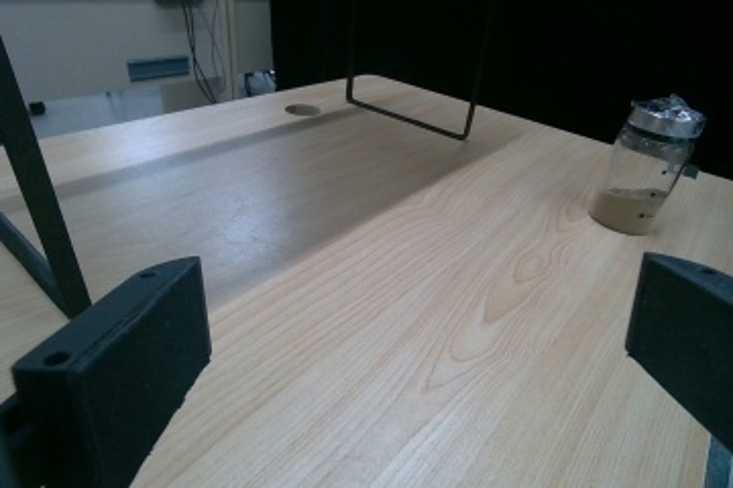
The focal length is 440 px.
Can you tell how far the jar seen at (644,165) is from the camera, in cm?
41.2 centimetres
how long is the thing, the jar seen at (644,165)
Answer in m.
0.133 metres
